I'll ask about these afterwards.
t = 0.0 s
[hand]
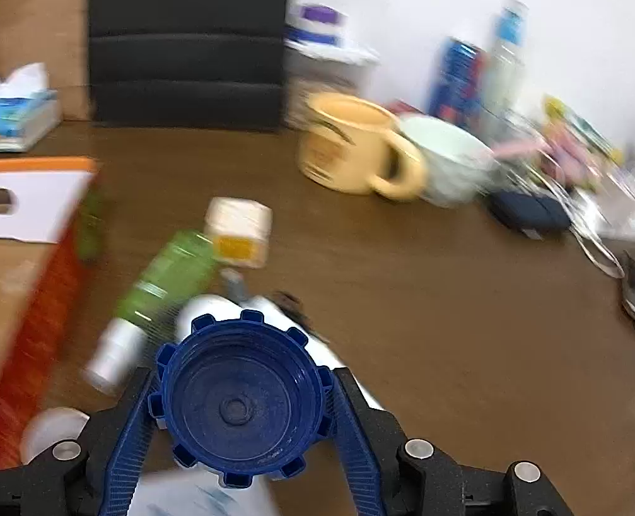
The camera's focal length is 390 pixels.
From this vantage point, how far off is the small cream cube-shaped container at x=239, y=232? In this image, the depth of the small cream cube-shaped container at x=239, y=232 is roughly 272 mm.
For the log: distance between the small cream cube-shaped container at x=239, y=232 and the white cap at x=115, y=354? The distance separating the small cream cube-shaped container at x=239, y=232 and the white cap at x=115, y=354 is roughly 124 mm.
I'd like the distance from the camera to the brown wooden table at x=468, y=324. The camera is separated from the brown wooden table at x=468, y=324 by 294 mm.
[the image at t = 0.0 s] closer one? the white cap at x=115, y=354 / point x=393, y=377 Out of the white cap at x=115, y=354 and point x=393, y=377, closest to the camera is the white cap at x=115, y=354.
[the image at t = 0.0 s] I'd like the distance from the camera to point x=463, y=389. The picture puts point x=463, y=389 at a depth of 247 mm.
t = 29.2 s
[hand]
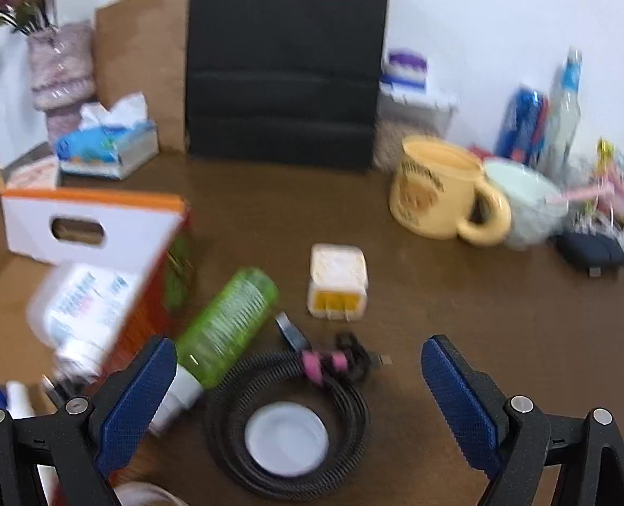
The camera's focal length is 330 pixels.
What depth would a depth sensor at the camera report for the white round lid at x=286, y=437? The white round lid at x=286, y=437 appears at a camera distance of 155 mm.
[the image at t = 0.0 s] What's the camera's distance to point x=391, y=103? Measured from the camera, point x=391, y=103 is 585 mm away.
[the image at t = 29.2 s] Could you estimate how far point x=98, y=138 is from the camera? The distance between the lens and point x=98, y=138 is 353 mm.
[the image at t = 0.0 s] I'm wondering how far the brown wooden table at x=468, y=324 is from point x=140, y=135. distance from point x=140, y=135 to the brown wooden table at x=468, y=324 is roughly 420 mm
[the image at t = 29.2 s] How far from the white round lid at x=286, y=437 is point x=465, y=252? The straight-line distance between point x=465, y=252 and the white round lid at x=286, y=437 is 255 mm.
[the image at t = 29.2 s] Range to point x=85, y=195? The distance from the camera to point x=85, y=195 is 213 mm.
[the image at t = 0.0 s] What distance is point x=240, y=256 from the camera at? Point x=240, y=256 sits 284 mm from the camera.
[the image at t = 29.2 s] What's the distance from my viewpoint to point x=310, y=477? The estimated depth of point x=310, y=477 from the camera is 140 mm.
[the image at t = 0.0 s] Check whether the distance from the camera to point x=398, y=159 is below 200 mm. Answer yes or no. no
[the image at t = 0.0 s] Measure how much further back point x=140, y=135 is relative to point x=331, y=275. Seen from the camera, point x=140, y=135 lies further off than point x=331, y=275 by about 127 mm.
